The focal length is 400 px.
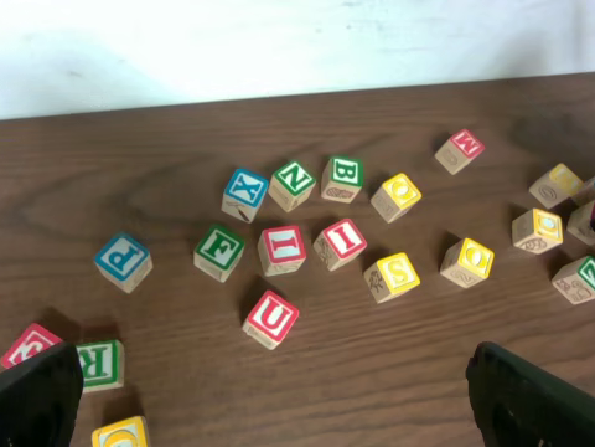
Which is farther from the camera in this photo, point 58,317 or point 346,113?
point 346,113

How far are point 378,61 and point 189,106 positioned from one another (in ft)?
0.684

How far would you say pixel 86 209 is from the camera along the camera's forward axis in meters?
0.330

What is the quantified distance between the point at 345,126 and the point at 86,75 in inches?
10.15

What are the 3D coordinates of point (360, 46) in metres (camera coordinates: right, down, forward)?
(0.063, -0.179, 0.412)

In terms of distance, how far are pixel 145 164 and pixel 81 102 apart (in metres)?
0.086

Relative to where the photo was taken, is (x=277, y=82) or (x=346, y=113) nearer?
(x=277, y=82)

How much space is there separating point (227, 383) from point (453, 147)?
31.9cm

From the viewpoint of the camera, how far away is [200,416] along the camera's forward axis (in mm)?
283

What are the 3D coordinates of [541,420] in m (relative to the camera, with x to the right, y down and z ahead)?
(0.041, 0.033, 0.070)

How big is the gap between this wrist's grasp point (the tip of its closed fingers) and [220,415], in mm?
224

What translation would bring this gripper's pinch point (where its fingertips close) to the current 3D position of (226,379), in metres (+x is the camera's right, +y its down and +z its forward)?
(-0.047, 0.083, 0.204)

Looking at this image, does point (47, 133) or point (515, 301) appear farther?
point (515, 301)

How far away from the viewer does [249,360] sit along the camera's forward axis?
309 millimetres

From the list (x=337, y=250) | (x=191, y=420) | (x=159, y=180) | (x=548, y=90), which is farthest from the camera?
(x=548, y=90)

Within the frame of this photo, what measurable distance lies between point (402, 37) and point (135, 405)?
0.413 metres

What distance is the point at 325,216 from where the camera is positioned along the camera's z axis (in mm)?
383

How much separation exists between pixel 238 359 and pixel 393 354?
0.129 meters

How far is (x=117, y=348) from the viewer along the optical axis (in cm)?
26.2

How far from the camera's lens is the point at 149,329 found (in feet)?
0.986

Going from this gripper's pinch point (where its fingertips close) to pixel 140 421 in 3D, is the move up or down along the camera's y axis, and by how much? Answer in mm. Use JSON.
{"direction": "down", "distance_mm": 91}

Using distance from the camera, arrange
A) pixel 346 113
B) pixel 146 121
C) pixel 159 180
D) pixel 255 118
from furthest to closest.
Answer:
pixel 346 113, pixel 255 118, pixel 146 121, pixel 159 180

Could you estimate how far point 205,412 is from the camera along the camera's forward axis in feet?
0.937

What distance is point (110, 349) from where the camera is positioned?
0.260 m

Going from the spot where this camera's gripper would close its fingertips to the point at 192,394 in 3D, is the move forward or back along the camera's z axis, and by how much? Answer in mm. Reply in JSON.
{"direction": "forward", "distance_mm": 194}

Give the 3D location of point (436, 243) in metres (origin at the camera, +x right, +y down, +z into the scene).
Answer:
(0.134, 0.020, 0.400)

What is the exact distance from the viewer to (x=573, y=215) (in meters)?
0.452
